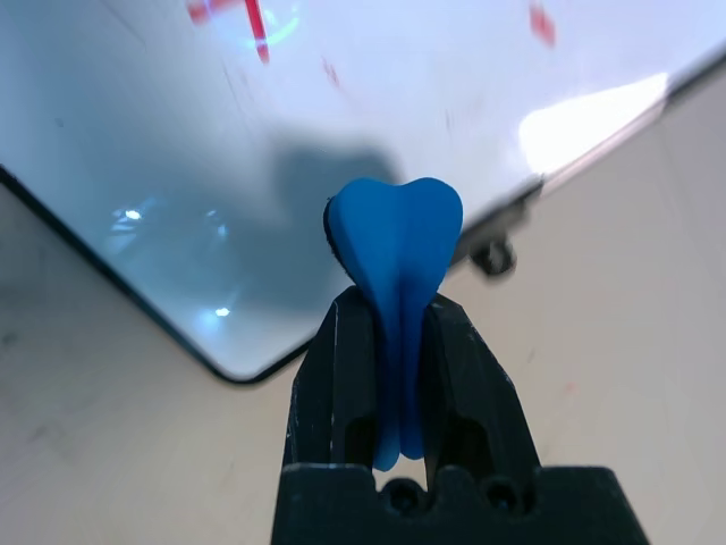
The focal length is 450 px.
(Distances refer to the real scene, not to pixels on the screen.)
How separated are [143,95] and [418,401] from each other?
127mm

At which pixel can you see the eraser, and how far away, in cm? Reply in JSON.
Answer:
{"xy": [397, 256], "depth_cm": 10.8}

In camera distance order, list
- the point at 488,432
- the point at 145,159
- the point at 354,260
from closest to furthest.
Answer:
the point at 488,432, the point at 354,260, the point at 145,159

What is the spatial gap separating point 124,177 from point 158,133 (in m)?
0.02

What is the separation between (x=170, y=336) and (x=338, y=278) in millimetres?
64

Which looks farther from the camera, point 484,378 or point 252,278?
point 252,278

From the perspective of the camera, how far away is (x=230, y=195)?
154 millimetres

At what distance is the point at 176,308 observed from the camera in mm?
159

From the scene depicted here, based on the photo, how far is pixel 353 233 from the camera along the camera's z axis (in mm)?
108

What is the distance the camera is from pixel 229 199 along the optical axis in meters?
0.15

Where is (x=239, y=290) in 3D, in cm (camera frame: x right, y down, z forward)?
(-4.2, 0.7, 16.2)

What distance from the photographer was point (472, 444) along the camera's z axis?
8.2 centimetres

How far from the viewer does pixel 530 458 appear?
74mm

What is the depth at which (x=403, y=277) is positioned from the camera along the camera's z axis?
108 millimetres

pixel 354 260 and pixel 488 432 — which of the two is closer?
pixel 488 432

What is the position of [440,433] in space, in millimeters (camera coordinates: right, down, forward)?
(16, 31, 86)

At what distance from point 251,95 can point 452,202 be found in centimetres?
7.7

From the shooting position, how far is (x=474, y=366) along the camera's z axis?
0.295ft
